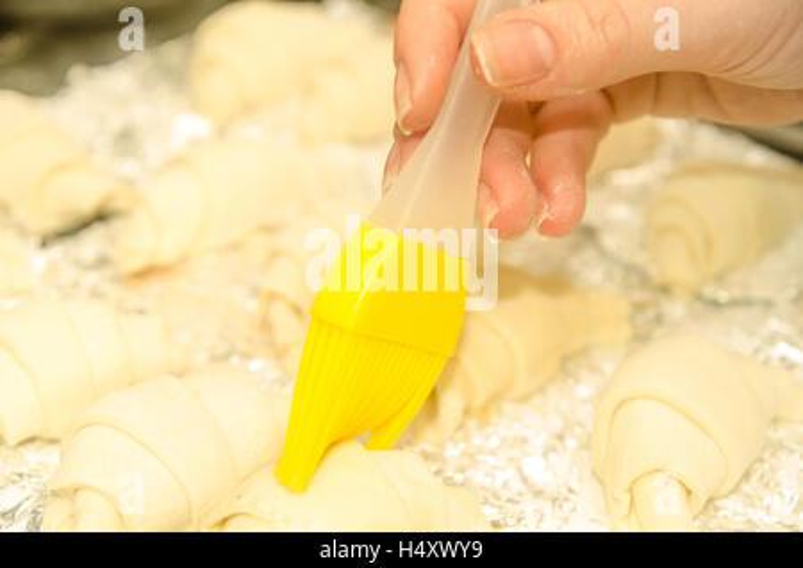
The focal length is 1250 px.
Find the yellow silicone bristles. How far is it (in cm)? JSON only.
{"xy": [372, 347], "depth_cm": 28.0}
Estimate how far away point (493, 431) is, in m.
0.335
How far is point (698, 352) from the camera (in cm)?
32.1
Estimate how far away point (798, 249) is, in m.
0.412
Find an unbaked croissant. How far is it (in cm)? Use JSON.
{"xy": [484, 338], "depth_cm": 33.9}
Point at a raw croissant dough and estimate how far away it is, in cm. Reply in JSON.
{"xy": [355, 499], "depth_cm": 28.1}
